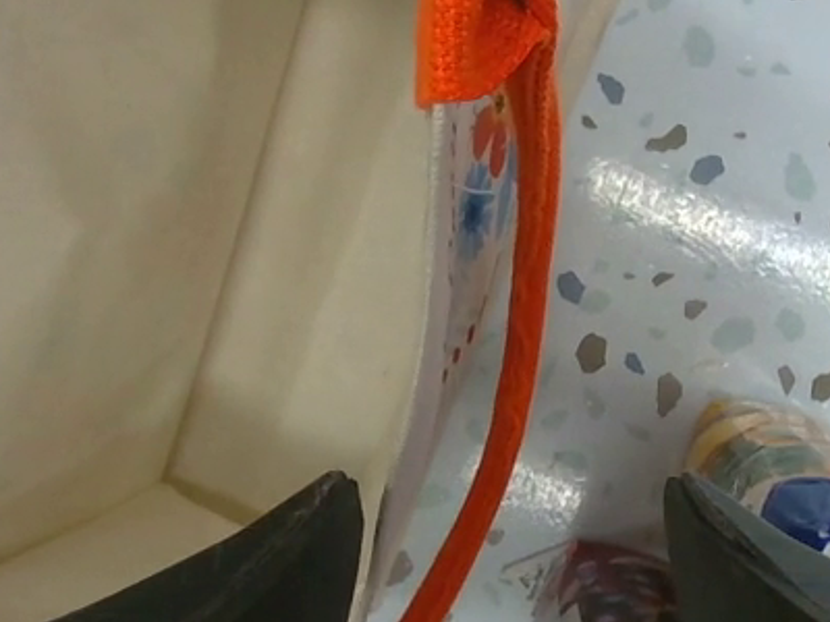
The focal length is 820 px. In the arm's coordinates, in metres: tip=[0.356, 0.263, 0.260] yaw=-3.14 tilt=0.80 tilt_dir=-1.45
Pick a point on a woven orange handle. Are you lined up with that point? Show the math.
Woven orange handle: pixel (484, 7)
Where the gripper would land if it went straight down: (575, 383)
Gap right in the picture ≈ -0.002 m
Gap up in the picture ≈ 0.081 m
Picture right, in the arm's axes = (cos(yaw), sin(yaw)) = (cos(-3.14), sin(-3.14)) = (-1.000, -0.002)
Picture up, in the arm's axes = (-sin(yaw), cos(yaw)) = (0.002, -1.000)
Move = gap right × picture right + gap up × picture up = -0.002 × (-1.000, -0.002) + 0.081 × (0.002, -1.000) = (0.002, -0.081) m
Target = tip + move = (0.356, 0.263) + (0.002, -0.081) = (0.358, 0.182) m
Distance to move = √(0.002² + (-0.081)²) = 0.081 m
Lined up (within 0.02 m)? 0.081 ≥ 0.02, so no
